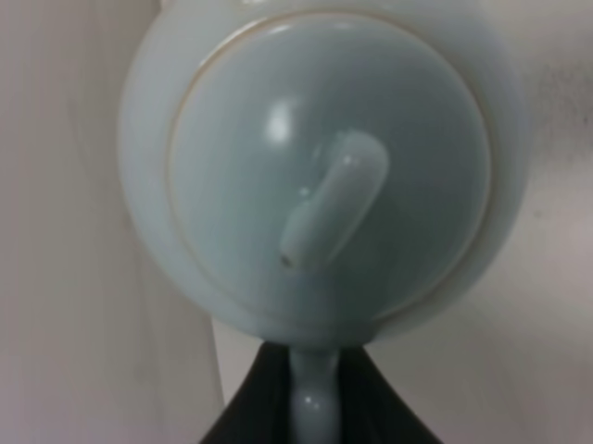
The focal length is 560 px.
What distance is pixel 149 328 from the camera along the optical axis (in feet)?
0.94

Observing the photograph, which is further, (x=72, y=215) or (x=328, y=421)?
(x=72, y=215)

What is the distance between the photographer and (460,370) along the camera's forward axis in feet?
0.65

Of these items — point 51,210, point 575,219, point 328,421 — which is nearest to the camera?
point 328,421

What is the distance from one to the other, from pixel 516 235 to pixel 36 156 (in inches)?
8.72

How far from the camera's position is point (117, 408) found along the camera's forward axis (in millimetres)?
279

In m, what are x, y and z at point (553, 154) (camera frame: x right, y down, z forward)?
(0.078, -0.019, 0.171)

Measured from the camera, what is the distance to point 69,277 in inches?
10.92

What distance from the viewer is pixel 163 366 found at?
287 millimetres

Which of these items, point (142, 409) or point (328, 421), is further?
point (142, 409)

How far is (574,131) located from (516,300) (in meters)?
0.06

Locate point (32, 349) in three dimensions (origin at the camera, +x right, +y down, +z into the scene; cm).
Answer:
(-12.5, 6.2, 27.1)

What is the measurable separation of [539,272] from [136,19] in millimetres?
232

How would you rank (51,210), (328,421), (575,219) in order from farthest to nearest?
(51,210) > (575,219) > (328,421)

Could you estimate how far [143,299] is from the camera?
0.29 m

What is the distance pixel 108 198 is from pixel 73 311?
0.191 feet

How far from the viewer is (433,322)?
0.20 meters

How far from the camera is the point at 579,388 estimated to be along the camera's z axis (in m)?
0.17

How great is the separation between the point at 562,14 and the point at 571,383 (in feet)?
0.36

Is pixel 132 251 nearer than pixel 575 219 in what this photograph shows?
No

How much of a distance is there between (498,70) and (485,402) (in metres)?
0.11

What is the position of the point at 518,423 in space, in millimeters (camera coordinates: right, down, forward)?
(73, 67, 187)

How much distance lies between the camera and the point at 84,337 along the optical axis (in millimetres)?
278
